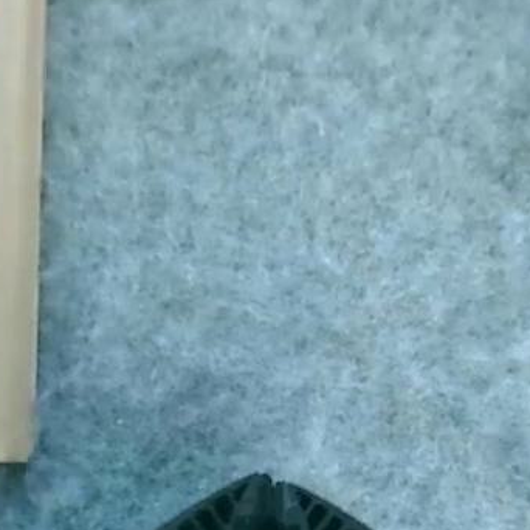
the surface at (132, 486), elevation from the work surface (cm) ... 0.0
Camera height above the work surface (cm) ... 14.0
